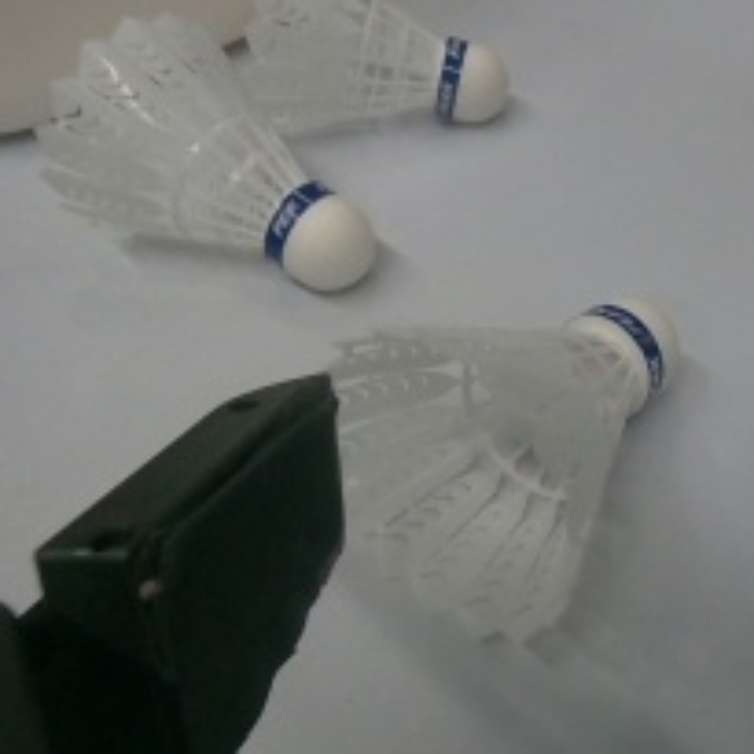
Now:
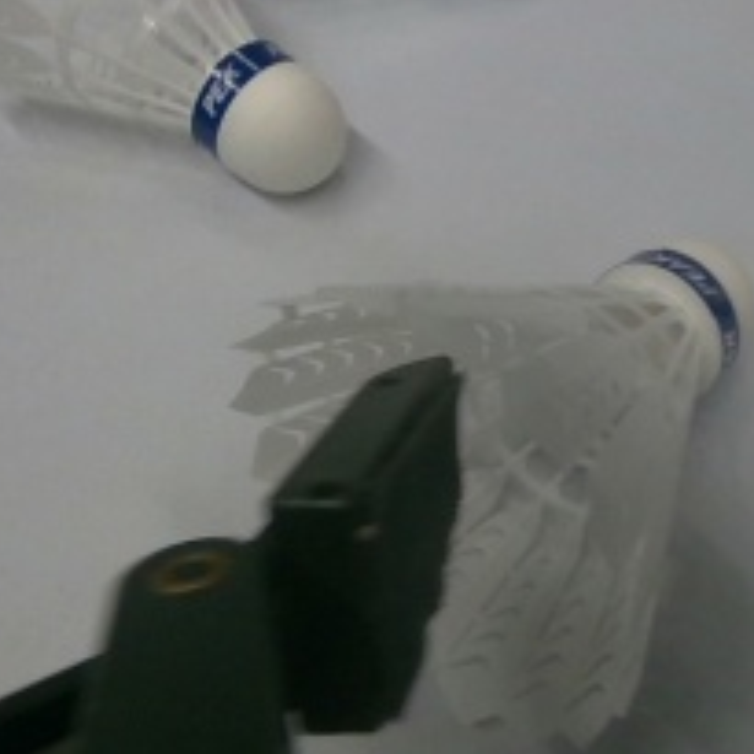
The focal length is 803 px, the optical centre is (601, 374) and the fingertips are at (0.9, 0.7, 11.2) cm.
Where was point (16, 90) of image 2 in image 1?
[134, 229]
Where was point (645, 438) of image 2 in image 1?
[583, 432]
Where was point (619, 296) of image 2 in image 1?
[572, 335]
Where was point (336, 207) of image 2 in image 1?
[370, 298]
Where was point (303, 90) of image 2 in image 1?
[343, 214]
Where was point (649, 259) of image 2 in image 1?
[595, 312]
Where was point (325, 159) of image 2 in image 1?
[360, 264]
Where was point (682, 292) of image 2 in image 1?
[617, 333]
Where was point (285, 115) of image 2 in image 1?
[330, 234]
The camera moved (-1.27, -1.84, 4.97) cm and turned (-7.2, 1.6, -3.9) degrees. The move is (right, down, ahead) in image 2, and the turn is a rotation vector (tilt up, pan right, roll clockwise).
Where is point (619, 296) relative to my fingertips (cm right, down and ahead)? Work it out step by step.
Match in image 1: (572, 335)
Lens distortion: small
With the camera's turn undone = (572, 335) rotated by (7.2, -1.6, 3.9) degrees = (555, 230)
Shift in y = 230 - 296 = -66 px
Pixels from centre = 230 - 374 = -144 px
Depth = (focal length * move down - pixels from centre * move ahead) / shift = (803 * (-1.84) - (-144) * 4.97) / (-66) = (-1477.52 - (-715.68)) / (-66) = -761.84 / (-66) = 11.5 cm
Right of the camera = (x - centre x) * depth / focal length = (619 - 601) * 11.5 / 803 = 0.3 cm
Down from the camera = (y - centre y) * depth / focal length = (296 - 374) * 11.5 / 803 = -1.1 cm
Offset = (right, down, depth) - fingertips = (0.3, -1.1, 11.5) - (0.9, 0.7, 11.2) = (-0.6, -1.8, 0.3) cm
If I closed now, would that point be between the fingertips? maybe
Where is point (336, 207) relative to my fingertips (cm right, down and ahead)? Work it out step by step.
Match in image 1: (370, 298)
Lens distortion: small
With the camera's turn undone = (370, 298) rotated by (7.2, -1.6, 3.9) degrees = (350, 176)
Shift in y = 176 - 207 = -31 px
Pixels from centre = 176 - 374 = -198 px
Depth = (focal length * move down - pixels from centre * move ahead) / shift = (803 * (-1.84) - (-198) * 4.97) / (-31) = (-1477.52 - (-984.06)) / (-31) = -493.46 / (-31) = 15.9 cm
Right of the camera = (x - centre x) * depth / focal length = (336 - 601) * 15.9 / 803 = -5.2 cm
Down from the camera = (y - centre y) * depth / focal length = (207 - 374) * 15.9 / 803 = -3.3 cm
Offset = (right, down, depth) - fingertips = (-5.2, -3.3, 15.9) - (0.9, 0.7, 11.2) = (-6.1, -4.0, 4.7) cm
If I closed now, would that point be between the fingertips? no
